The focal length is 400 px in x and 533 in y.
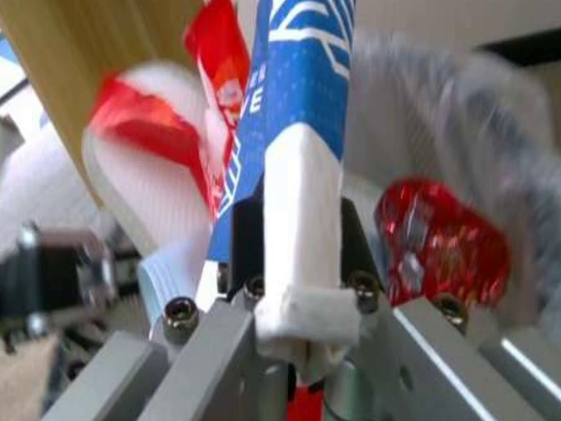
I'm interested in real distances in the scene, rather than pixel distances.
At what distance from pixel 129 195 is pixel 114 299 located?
0.05m

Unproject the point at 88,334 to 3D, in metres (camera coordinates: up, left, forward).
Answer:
(-0.053, 0.108, 0.219)

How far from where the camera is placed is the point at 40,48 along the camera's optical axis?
0.61 meters

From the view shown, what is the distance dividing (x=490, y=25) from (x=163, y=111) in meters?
0.89

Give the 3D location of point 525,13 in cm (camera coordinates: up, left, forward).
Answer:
(30.7, -50.6, 84.9)

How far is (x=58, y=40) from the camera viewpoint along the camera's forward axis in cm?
63.0

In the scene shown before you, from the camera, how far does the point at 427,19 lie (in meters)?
0.95

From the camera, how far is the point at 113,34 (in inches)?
27.99

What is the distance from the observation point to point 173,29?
824mm

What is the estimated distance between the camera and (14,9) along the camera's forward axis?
0.57 metres

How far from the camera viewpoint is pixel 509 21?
869 mm

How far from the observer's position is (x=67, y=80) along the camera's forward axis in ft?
2.12

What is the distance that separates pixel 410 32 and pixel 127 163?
901mm

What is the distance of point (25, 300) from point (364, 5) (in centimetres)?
97.1

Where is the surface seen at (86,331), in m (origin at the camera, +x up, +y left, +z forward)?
(-0.051, 0.109, 0.216)

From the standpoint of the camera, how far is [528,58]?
2.858ft
